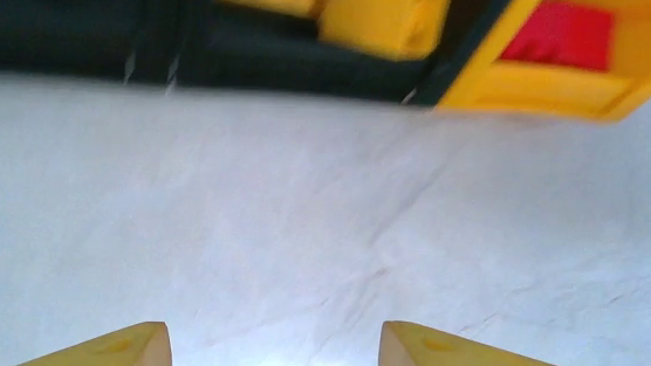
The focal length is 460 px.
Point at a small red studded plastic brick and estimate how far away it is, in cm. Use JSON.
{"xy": [564, 34], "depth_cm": 22.9}
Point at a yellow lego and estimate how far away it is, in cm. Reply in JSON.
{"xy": [388, 5], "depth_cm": 17.7}
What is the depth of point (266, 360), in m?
0.229
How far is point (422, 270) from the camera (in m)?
0.253
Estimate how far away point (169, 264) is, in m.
0.213
